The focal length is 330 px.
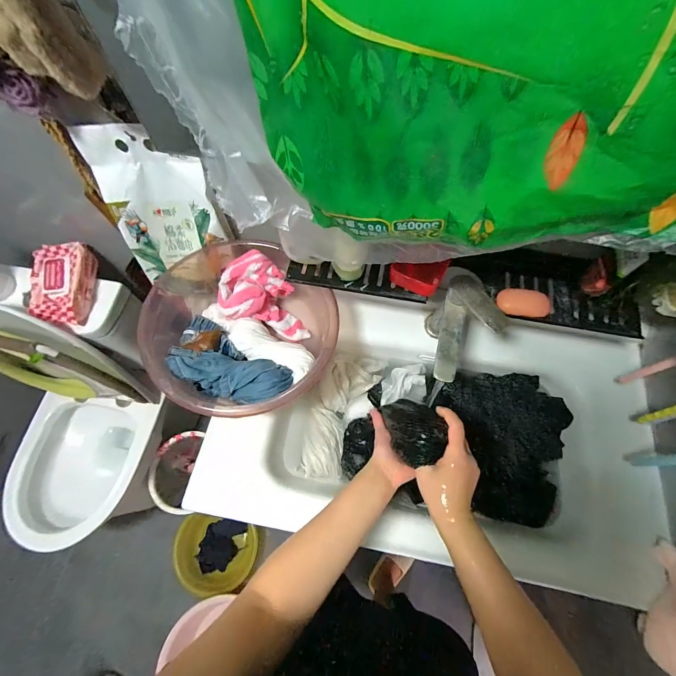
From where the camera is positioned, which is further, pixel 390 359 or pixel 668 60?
pixel 390 359

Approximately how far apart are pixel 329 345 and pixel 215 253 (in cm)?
30.0

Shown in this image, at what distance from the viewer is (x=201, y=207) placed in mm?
578

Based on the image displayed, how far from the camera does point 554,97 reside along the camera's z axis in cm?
23.2

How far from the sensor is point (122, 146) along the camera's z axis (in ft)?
1.677

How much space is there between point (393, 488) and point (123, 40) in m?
0.528

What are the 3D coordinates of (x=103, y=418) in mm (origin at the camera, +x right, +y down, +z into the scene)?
(-824, 288, 1147)

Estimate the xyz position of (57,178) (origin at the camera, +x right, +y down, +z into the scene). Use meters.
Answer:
(-0.758, -0.429, 0.912)

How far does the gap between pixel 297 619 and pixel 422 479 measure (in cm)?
20.5

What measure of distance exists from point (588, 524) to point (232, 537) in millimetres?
1136

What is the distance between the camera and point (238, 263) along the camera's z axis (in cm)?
63.7

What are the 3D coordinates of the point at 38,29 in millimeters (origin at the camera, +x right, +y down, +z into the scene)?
(-293, -301, 337)

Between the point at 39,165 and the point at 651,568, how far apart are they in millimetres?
1547

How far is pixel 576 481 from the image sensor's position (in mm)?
613

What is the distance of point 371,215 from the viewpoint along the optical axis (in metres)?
0.328

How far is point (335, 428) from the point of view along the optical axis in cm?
66.5

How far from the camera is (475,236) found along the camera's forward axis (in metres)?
0.331

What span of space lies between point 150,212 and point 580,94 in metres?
0.613

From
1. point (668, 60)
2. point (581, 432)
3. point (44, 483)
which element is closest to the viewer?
point (668, 60)

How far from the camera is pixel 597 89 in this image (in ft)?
0.729

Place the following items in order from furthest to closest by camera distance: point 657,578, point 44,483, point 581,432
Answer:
point 44,483 > point 581,432 > point 657,578

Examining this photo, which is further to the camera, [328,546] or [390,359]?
[390,359]
